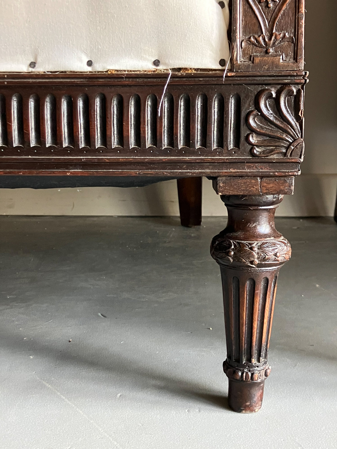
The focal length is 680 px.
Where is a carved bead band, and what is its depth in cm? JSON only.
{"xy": [246, 373], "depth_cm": 66.3}
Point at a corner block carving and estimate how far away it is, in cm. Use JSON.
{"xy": [277, 123], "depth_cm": 60.2}
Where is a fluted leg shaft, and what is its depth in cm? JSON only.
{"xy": [248, 291], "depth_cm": 65.3}
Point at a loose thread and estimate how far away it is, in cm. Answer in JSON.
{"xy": [164, 92], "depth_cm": 60.6}
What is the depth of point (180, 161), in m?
0.61
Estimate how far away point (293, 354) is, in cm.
79.0
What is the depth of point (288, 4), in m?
0.59
